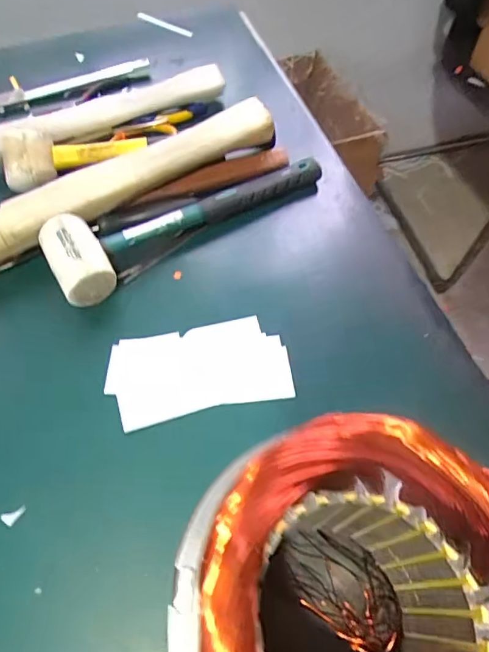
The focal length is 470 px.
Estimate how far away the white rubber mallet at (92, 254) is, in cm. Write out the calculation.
Opposite edges: (39, 242), (320, 177)
Physical span: about 27.7 cm
Span in pixels = sqrt((320 - 39)^2 + (242 - 177)^2) = 288 px
Distance = focal length * physical span / span in pixels = 470 * 27.7 / 288 = 45.2 cm
